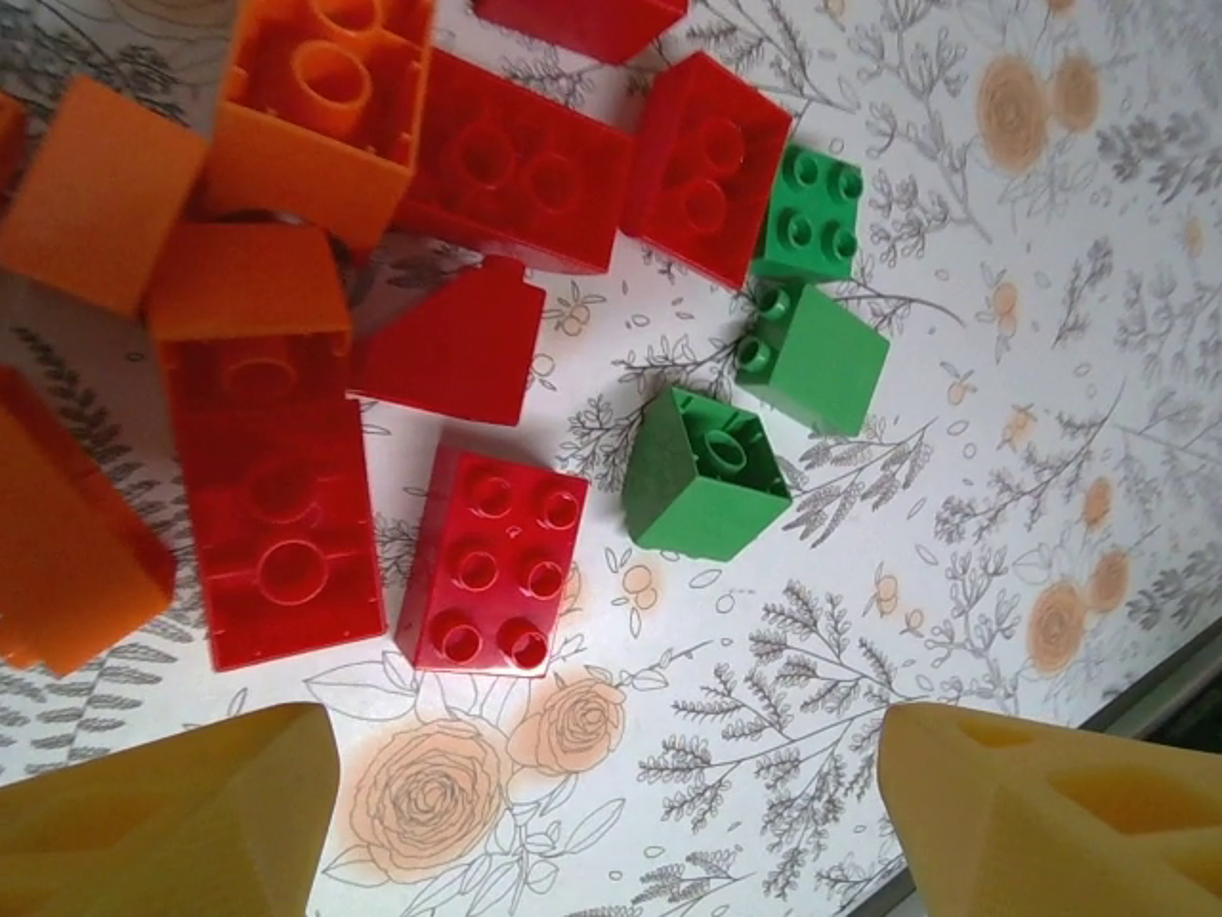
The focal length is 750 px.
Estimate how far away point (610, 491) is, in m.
0.199
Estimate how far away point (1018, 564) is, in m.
0.291
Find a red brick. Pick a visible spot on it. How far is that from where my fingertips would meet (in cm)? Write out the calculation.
Where the fingertips would meet: at (631, 732), depth ≈ 9.4 cm
Red brick: at (491, 560), depth ≈ 16.1 cm
Ahead = object depth − fingertip depth = 16.1 − 9.4 = 6.7 cm
Right of the fingertips ≈ -2.9 cm
Down from the fingertips ≈ -1.3 cm
Straight-line distance = √(ahead² + right² + down²) = √(6.7² + (-2.9)² + (-1.3)²) = 7.4 cm
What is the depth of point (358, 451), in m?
0.144
